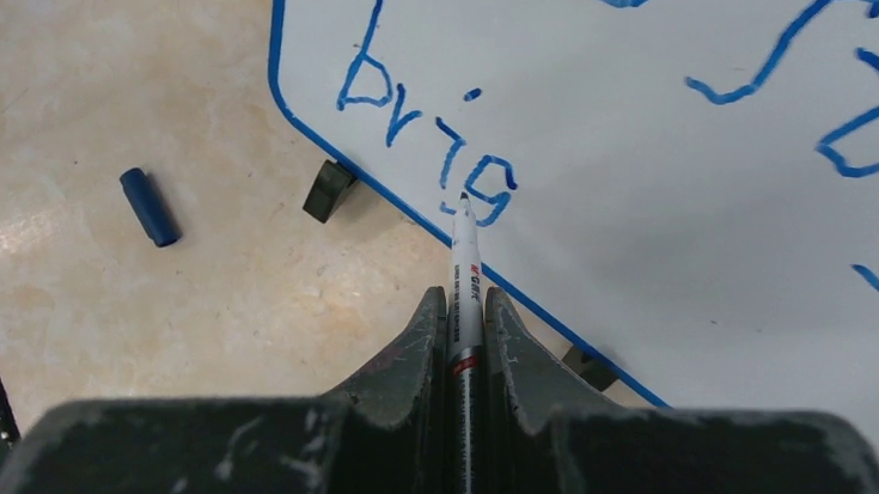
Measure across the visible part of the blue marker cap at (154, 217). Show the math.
Actual span ≈ 4.3 cm
Edge pixels: (128, 170), (170, 244)
Span in the image = sqrt((170 - 128)^2 + (244 - 170)^2) = 85 px
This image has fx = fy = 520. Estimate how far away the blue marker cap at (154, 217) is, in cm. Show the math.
Depth = focal length * actual span / span in the image = 520 * 4.3 / 85 = 26.3 cm
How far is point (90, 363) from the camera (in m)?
0.27
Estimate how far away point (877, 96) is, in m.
0.13
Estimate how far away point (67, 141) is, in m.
0.27
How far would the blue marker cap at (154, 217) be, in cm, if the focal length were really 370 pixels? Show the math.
Depth = focal length * actual span / span in the image = 370 * 4.3 / 85 = 18.7 cm
